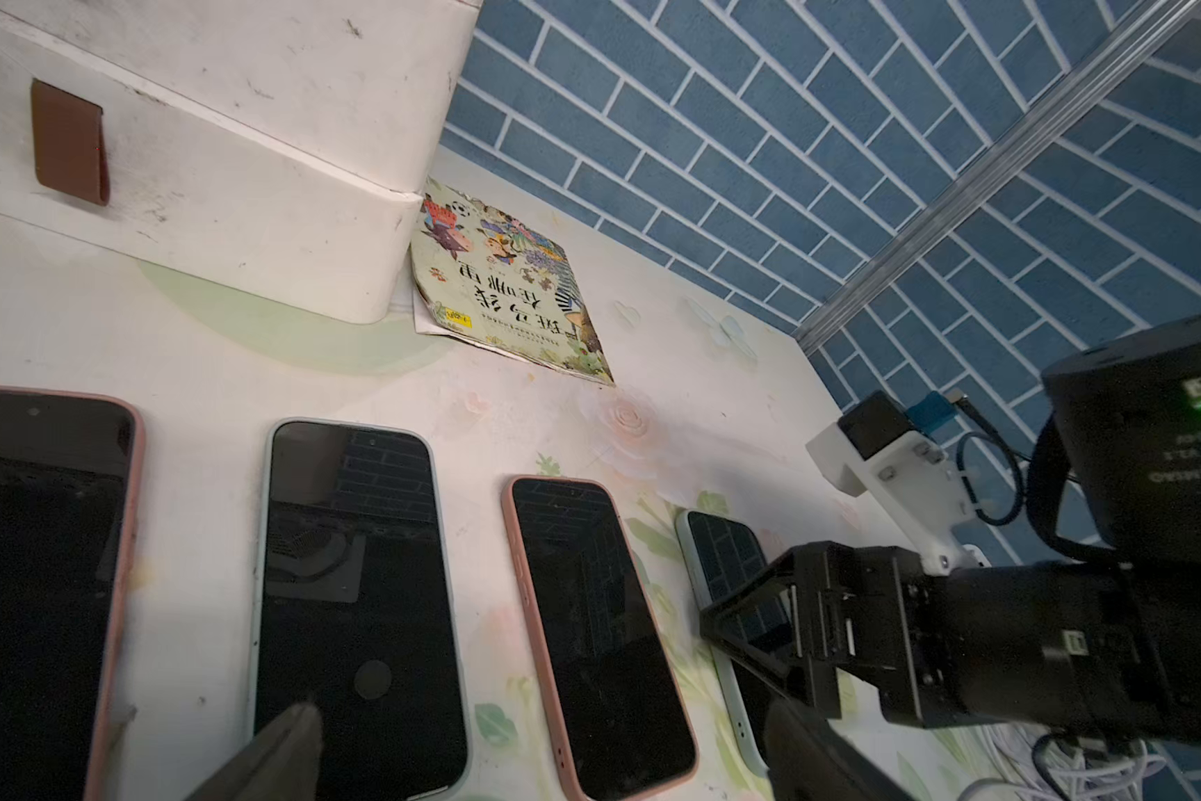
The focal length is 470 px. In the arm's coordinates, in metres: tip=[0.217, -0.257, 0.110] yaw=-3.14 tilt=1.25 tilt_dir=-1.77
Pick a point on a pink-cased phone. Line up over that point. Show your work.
Pink-cased phone: at (560, 740)
Where the gripper would land: (399, 780)
Offset right in the picture ~ 0.065 m
Offset up in the picture ~ 0.018 m
Picture right, in the arm's axes = (cos(yaw), sin(yaw)) = (cos(-3.14), sin(-3.14)) = (-1.000, -0.002)
Picture up, in the arm's axes = (-sin(yaw), cos(yaw)) = (0.002, -1.000)
Move = offset right * picture right + offset up * picture up = 0.065 * (-1.000, -0.002) + 0.018 * (0.002, -1.000) = (-0.065, -0.018) m
New position = tip + move = (0.217, -0.257) + (-0.065, -0.018) = (0.152, -0.275) m
Distance to move = sqrt((-0.065)**2 + (-0.018)**2) = 0.067 m
Lined up before the move (within 0.02 m)? 0.067 >= 0.02, so no
